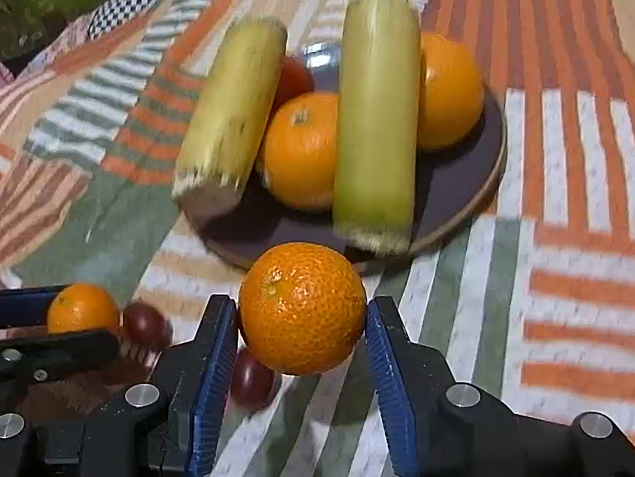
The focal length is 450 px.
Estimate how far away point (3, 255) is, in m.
0.266
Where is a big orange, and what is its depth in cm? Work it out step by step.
Position in the image: (303, 298)
Endpoints: (302, 242), (302, 374)
Span in the image = 374 − 242 = 132 px
Physical span ≈ 3.6 cm
Distance = focal length × physical span / span in the image = 450 × 3.6 / 132 = 12.3 cm
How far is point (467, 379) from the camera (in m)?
0.147
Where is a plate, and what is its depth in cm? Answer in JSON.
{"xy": [458, 179], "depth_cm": 21.4}
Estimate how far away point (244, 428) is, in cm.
16.3
